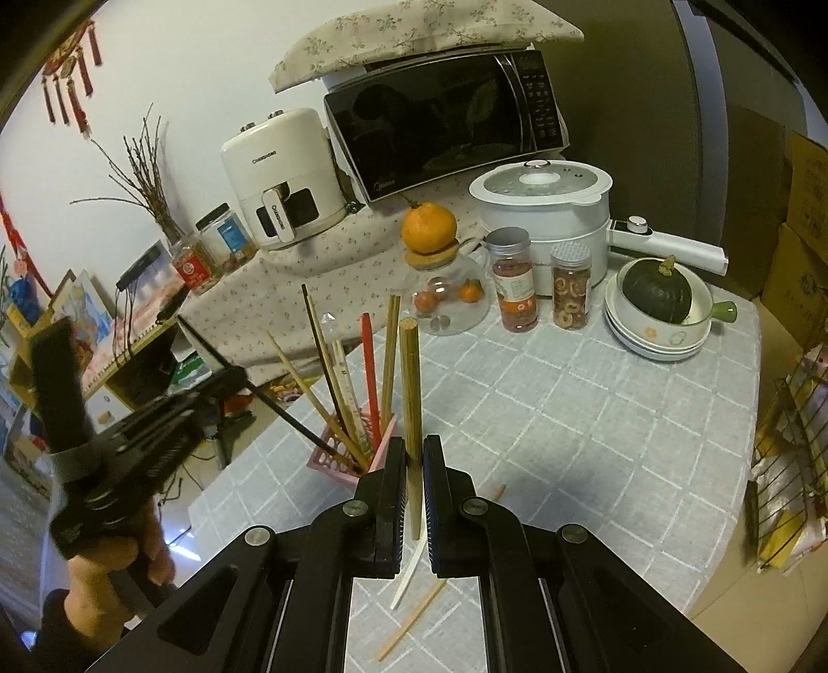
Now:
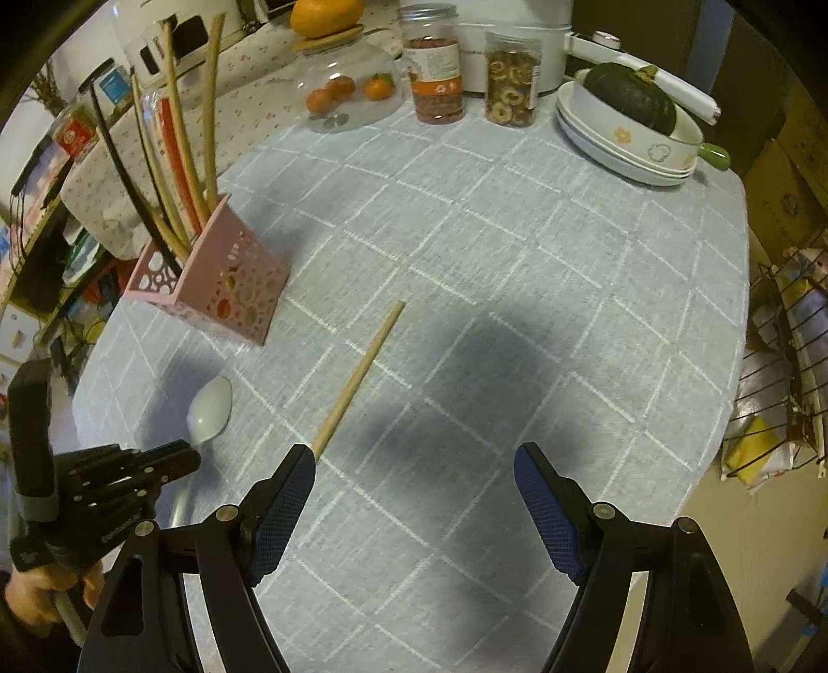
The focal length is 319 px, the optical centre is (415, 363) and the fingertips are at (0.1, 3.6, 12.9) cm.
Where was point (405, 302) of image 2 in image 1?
[505, 484]
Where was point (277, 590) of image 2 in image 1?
[398, 668]
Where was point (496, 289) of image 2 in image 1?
[563, 472]
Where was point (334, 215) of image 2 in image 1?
[451, 416]
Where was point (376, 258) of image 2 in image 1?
[484, 452]
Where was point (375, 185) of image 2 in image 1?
[480, 393]
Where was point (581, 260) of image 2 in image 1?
[619, 443]
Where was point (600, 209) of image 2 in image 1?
[636, 396]
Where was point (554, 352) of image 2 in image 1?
[599, 510]
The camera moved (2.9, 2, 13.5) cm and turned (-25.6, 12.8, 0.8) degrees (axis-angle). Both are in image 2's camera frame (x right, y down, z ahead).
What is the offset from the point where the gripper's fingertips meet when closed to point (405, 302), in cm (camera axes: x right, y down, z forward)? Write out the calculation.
Same point in image 1: (505, 484)
Lens distortion: too large to triangulate
Estimated depth ≈ 22.5 cm
Right of the camera = (x − centre x) × depth ÷ focal length = (405 − 415) × 22.5 ÷ 319 = -0.7 cm
Down from the camera = (y − centre y) × depth ÷ focal length = (302 − 363) × 22.5 ÷ 319 = -4.3 cm
Offset = (right, down, depth) − fingertips = (-0.7, -4.3, 22.5) − (0.1, 3.6, 12.9) = (-0.8, -7.9, 9.6) cm
Between the fingers? no
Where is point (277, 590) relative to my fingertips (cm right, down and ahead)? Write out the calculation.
Same point in image 1: (398, 668)
Lens distortion: too large to triangulate
Estimated depth ≈ 17.5 cm
Right of the camera ≈ -10.2 cm
Down from the camera ≈ 16.8 cm
Offset = (right, down, depth) − fingertips = (-10.2, 16.8, 17.5) − (0.1, 3.6, 12.9) = (-10.3, 13.2, 4.6) cm
Between the fingers? no
